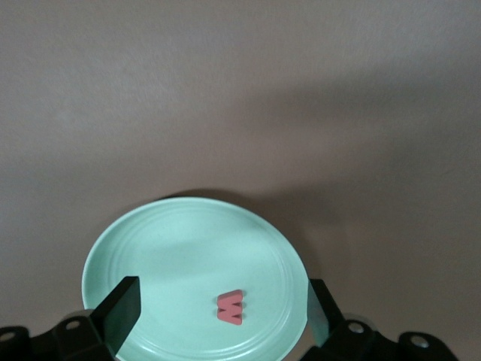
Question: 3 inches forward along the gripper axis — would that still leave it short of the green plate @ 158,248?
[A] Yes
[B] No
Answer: [A] Yes

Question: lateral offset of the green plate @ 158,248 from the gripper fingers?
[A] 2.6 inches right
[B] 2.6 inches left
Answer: [B] 2.6 inches left

